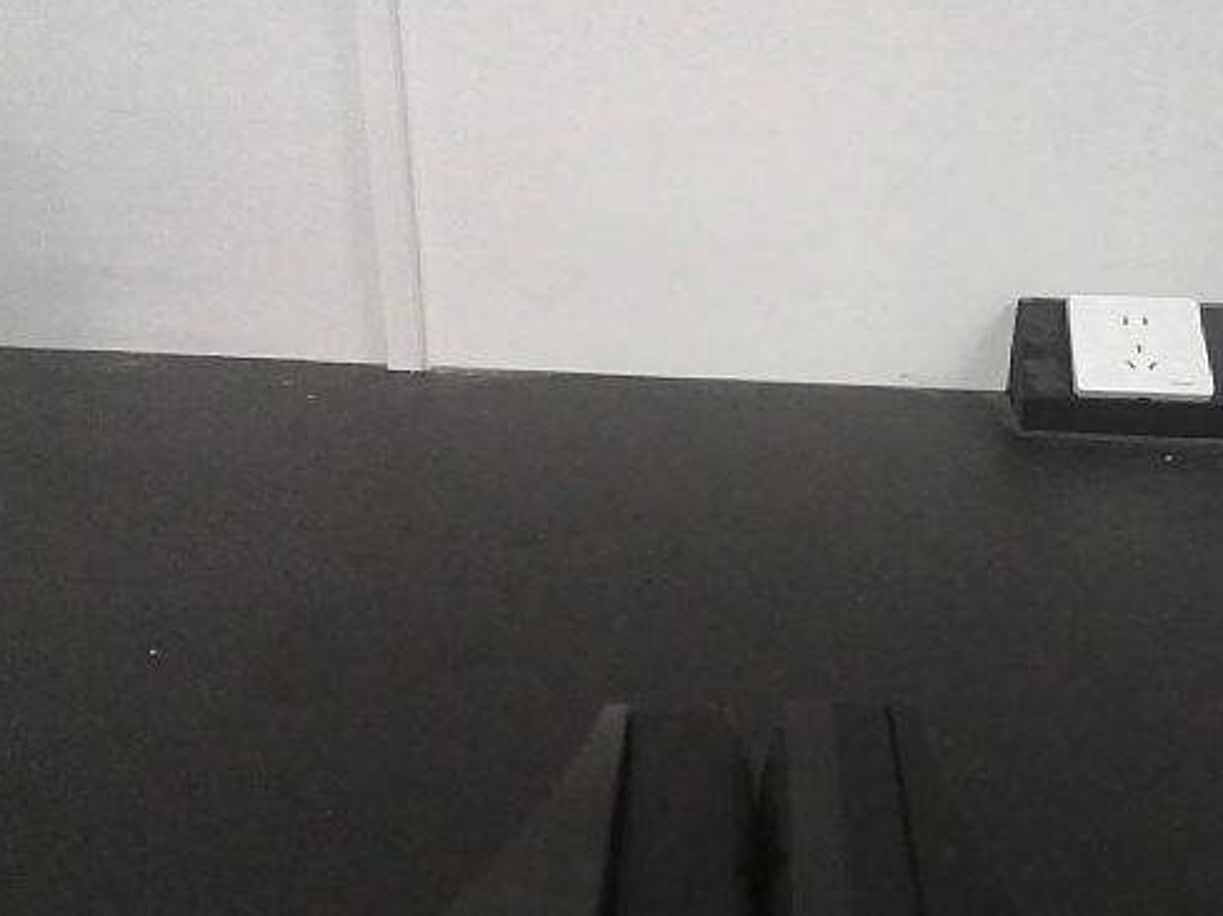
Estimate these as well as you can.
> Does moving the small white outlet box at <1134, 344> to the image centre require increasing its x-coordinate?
no
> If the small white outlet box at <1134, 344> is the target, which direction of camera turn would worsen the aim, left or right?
left
